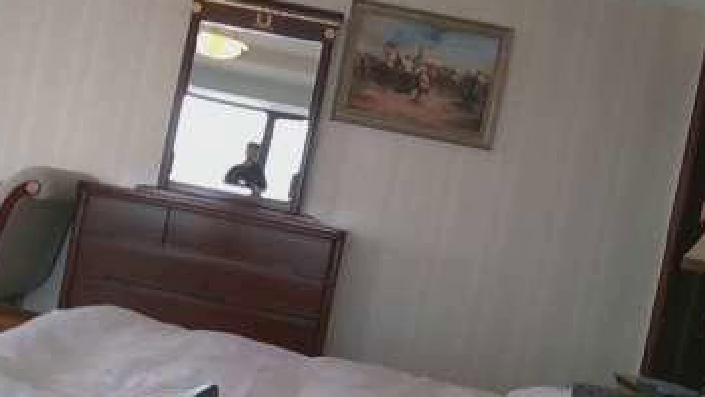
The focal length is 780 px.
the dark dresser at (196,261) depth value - 3.27 meters
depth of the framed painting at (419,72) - 3.73 meters
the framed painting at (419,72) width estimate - 0.77 meters
